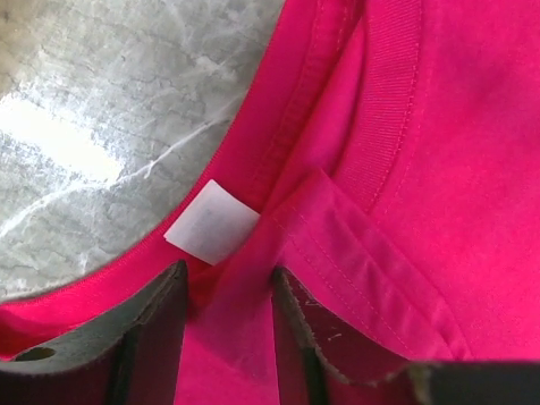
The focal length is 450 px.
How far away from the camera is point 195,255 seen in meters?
0.15

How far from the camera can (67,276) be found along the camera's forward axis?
158 millimetres

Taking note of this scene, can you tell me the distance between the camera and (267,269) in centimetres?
15.6

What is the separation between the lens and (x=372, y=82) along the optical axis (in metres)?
0.14

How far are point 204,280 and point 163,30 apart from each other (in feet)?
0.27

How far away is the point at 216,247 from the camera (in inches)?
6.04

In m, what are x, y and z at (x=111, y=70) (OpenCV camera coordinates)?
(-0.049, -0.040, 0.135)

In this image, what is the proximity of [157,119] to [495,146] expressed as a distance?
12.0 centimetres

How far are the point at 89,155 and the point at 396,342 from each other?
0.14 meters

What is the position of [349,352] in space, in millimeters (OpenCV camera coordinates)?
(14, 27, 79)

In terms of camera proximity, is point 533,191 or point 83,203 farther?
point 533,191

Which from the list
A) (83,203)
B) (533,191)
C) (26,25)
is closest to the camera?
(26,25)

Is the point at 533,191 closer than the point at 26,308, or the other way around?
the point at 26,308

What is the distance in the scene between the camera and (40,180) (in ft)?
0.47

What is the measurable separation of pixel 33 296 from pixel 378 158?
0.14 m

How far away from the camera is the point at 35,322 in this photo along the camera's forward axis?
159 millimetres

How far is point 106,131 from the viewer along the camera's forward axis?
0.14m

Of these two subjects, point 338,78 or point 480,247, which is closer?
point 338,78

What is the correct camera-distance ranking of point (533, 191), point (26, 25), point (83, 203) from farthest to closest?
point (533, 191)
point (83, 203)
point (26, 25)

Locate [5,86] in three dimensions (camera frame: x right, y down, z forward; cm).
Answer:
(-8.1, -3.5, 13.2)

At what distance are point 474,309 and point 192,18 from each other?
16.1cm

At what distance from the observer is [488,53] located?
0.498 feet

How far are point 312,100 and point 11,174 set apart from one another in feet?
0.33
